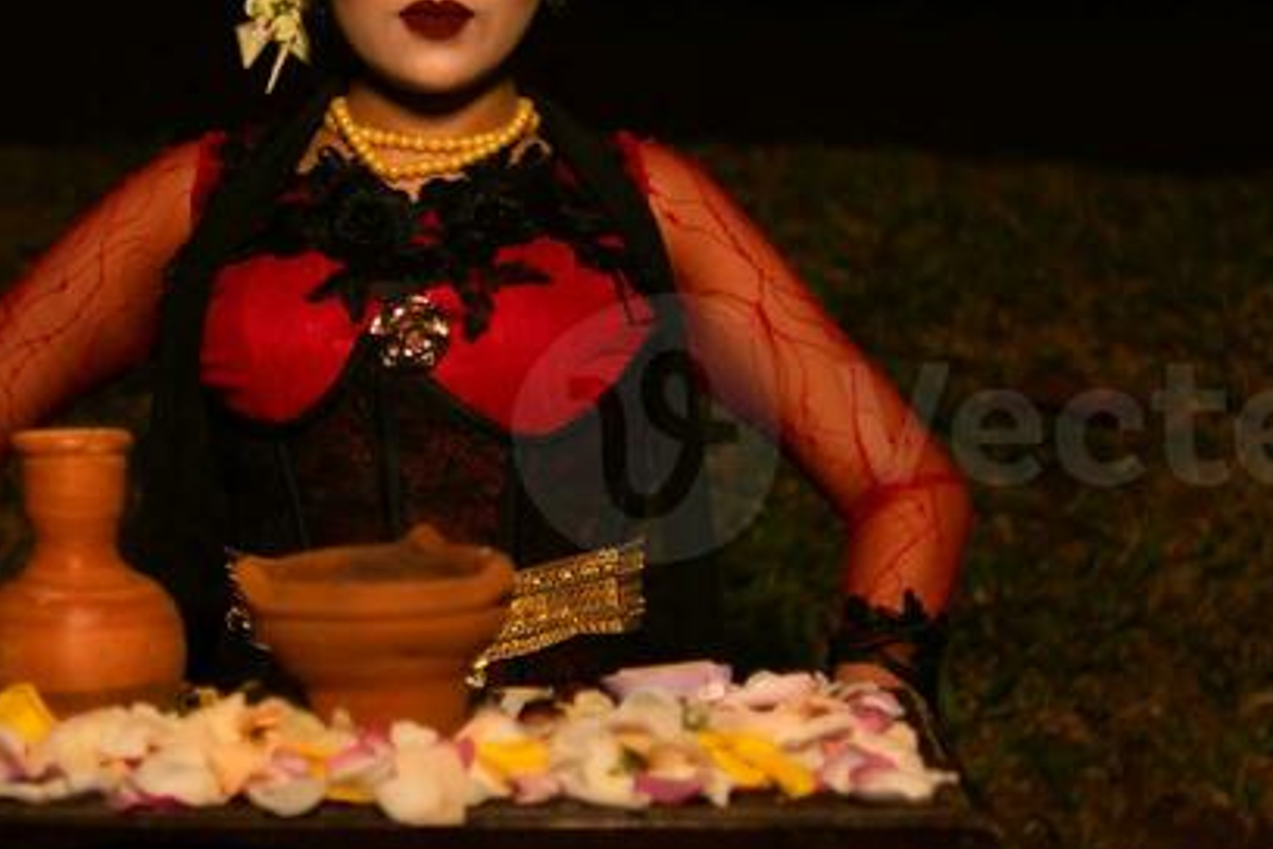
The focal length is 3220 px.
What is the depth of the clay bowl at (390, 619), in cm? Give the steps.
Opposite edges: (234, 588), (514, 588)
Real size ≈ 30.3 cm
Size in the image = 514 − 234 = 280 px
Distance from the camera = focal length × real size ÷ size in the image = 3220 × 30.3 ÷ 280 = 348.4 cm
